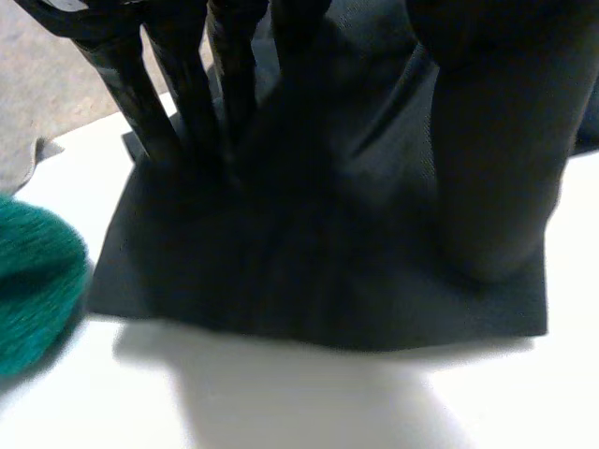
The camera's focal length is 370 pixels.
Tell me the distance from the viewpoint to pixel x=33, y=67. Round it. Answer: 55cm
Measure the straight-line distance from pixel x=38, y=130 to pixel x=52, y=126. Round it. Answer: 2cm
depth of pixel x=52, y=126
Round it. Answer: 59cm
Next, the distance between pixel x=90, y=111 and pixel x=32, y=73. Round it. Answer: 9cm
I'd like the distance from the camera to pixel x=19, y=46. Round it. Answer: 54cm
